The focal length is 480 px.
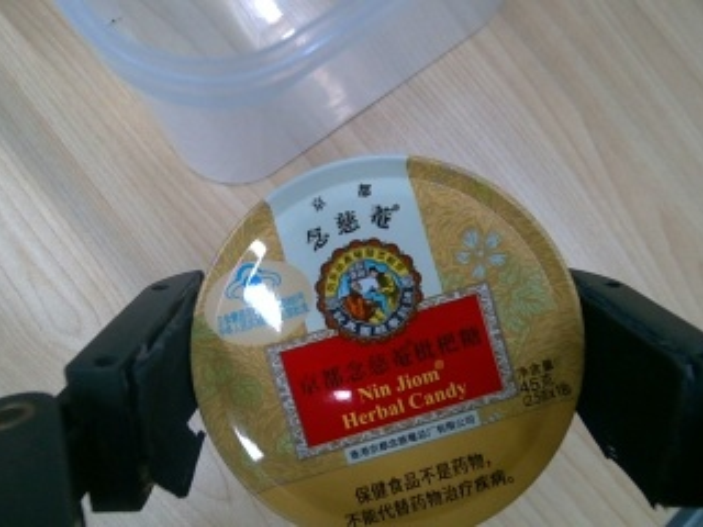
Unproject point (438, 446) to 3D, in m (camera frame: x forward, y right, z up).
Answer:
(0.080, 0.015, -0.031)

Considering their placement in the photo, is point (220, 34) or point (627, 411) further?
point (220, 34)

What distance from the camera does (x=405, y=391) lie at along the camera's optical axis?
0.262 feet

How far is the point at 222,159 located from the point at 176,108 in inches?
1.15

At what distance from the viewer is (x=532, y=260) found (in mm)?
81

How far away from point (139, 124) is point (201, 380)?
0.154 meters

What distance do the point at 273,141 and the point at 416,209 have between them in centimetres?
14.0

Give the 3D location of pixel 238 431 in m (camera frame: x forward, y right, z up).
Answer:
(0.079, -0.019, -0.028)

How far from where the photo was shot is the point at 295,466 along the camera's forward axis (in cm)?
7.9

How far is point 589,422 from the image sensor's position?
85 millimetres

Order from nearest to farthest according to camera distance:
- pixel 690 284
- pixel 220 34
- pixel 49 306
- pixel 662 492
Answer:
pixel 662 492 < pixel 49 306 < pixel 220 34 < pixel 690 284

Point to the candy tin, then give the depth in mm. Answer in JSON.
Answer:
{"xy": [383, 339], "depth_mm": 80}

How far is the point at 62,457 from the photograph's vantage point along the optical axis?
2.09 inches

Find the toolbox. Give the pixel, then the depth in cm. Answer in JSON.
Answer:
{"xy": [258, 75], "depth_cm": 20.8}

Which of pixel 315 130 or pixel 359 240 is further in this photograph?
pixel 315 130

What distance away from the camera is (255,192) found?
0.202 m

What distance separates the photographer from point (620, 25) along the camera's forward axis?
0.243 metres

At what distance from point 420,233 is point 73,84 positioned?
0.184 m

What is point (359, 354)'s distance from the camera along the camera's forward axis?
3.13 inches
